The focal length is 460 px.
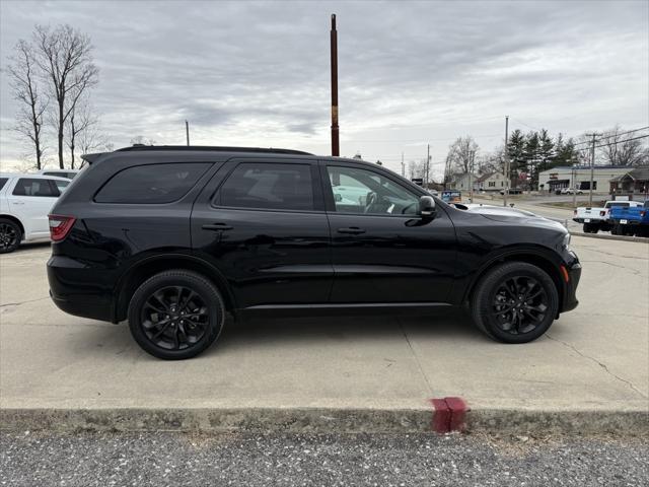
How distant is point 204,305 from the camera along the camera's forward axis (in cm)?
381

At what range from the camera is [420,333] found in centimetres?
455

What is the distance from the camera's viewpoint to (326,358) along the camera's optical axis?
3895mm

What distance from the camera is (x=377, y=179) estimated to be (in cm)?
407

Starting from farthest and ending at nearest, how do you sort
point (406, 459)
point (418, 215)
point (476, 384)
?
point (418, 215) → point (476, 384) → point (406, 459)

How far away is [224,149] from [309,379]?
2077mm

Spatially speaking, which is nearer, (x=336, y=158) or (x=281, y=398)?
(x=281, y=398)

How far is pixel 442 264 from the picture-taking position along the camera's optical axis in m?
4.01

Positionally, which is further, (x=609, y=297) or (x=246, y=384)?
(x=609, y=297)

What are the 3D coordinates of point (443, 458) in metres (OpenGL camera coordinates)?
(0.70, -1.26, -2.73)

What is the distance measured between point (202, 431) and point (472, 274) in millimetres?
2528

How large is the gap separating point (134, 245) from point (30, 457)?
158 cm

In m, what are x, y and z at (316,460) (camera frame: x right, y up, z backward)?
(-0.04, -1.26, -2.71)

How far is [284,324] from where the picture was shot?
484 cm

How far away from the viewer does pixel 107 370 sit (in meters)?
3.69

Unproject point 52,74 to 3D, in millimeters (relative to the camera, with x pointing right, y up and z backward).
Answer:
(-20496, 12710, -34906)

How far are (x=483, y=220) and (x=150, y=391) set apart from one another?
3.03 m

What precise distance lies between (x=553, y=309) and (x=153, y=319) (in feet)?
11.4

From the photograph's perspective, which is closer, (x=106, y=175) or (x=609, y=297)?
(x=106, y=175)

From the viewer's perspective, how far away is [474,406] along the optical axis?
3.02 m

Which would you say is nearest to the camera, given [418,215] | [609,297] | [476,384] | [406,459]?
[406,459]

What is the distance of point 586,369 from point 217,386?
2.89 m

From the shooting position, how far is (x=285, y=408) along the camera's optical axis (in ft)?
9.84
